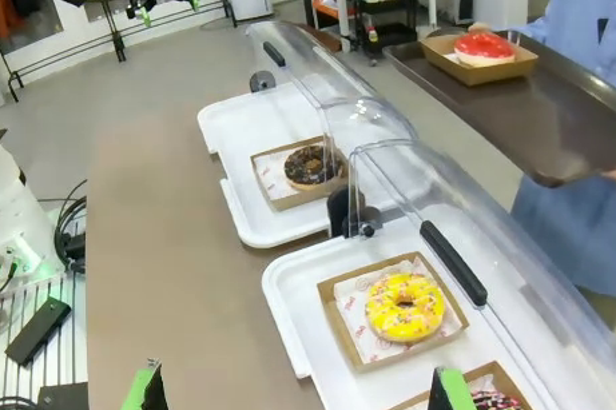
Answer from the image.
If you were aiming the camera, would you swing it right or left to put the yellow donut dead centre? right
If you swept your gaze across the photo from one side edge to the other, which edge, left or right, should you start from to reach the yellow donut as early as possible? right
